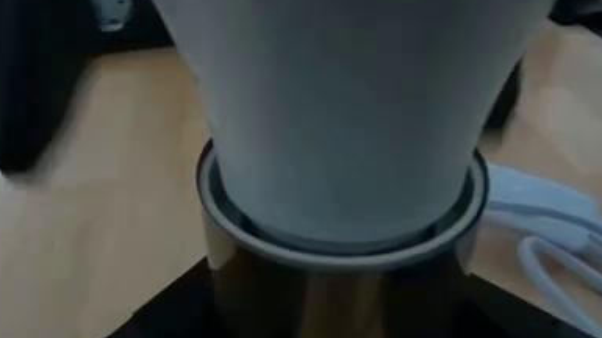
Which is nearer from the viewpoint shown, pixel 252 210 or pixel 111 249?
pixel 252 210

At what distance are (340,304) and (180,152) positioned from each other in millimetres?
265

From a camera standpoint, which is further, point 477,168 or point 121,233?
point 121,233

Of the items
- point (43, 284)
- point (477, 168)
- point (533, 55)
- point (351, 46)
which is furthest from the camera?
point (533, 55)

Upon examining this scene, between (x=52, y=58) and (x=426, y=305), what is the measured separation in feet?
0.23

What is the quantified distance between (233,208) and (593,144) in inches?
11.49

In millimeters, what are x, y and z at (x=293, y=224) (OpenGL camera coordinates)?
(-1, -7, -62)

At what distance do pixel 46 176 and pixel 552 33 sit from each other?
402 mm

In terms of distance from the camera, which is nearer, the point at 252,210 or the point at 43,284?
the point at 252,210

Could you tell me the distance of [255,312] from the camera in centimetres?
6.9

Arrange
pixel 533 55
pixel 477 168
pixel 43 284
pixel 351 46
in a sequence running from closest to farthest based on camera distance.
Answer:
pixel 351 46 < pixel 477 168 < pixel 43 284 < pixel 533 55

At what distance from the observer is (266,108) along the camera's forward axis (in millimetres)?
52

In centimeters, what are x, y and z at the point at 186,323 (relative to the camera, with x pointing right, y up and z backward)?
(-1.6, -2.2, -7.1)

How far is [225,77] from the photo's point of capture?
52 millimetres

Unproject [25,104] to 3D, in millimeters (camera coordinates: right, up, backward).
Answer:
(-40, 9, -71)

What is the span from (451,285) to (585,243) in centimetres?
18.2

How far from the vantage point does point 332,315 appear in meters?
0.07

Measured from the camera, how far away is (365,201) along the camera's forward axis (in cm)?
5.8

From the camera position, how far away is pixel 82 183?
294mm

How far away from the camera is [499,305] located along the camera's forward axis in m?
0.08

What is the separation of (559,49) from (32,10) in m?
0.41

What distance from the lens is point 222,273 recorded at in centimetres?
7.1

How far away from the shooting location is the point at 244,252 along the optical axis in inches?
2.53
